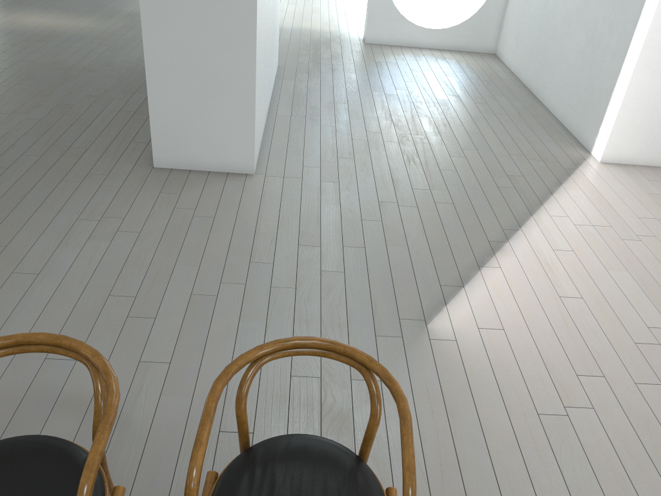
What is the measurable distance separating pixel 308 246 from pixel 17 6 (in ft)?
21.7

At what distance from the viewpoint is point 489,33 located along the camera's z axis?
7471 mm

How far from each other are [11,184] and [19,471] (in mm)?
2671

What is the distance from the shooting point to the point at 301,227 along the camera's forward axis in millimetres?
3506

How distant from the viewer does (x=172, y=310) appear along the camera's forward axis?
9.07ft

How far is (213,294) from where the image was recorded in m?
2.89

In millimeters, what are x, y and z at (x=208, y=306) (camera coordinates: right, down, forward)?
(-598, 372, 2813)

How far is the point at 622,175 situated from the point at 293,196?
271 cm

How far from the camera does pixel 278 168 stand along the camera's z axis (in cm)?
417

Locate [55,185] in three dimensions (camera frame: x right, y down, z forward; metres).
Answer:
(-1.77, -0.30, 3.69)

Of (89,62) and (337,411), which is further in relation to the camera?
(89,62)

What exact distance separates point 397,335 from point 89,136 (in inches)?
116

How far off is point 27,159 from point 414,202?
2.68 m

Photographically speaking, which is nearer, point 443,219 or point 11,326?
point 11,326

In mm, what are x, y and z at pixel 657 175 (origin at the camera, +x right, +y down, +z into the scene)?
(2657, -451, 4650)

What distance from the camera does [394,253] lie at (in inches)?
132

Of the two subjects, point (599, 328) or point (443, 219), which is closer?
point (599, 328)

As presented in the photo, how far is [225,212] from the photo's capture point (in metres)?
3.58

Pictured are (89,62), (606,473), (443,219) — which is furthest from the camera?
(89,62)

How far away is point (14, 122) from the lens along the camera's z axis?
4.46 metres

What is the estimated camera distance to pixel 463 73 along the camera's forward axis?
6.70 m

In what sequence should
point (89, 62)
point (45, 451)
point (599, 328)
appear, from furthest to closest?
point (89, 62) → point (599, 328) → point (45, 451)

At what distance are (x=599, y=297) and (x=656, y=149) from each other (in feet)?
7.34
